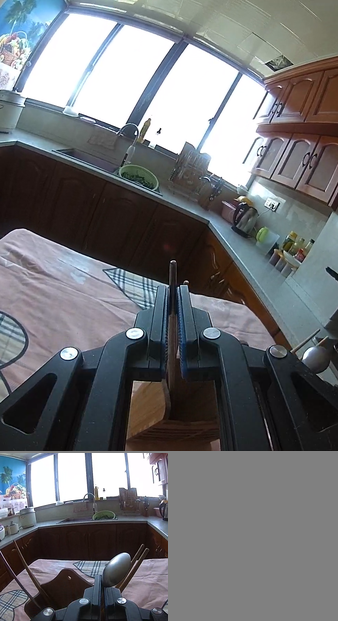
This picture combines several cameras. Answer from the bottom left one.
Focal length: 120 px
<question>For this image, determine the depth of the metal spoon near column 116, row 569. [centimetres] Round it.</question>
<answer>10</answer>
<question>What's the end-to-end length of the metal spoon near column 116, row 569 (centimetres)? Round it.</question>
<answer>4</answer>
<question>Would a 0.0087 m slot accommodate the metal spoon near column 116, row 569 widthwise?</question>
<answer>no</answer>
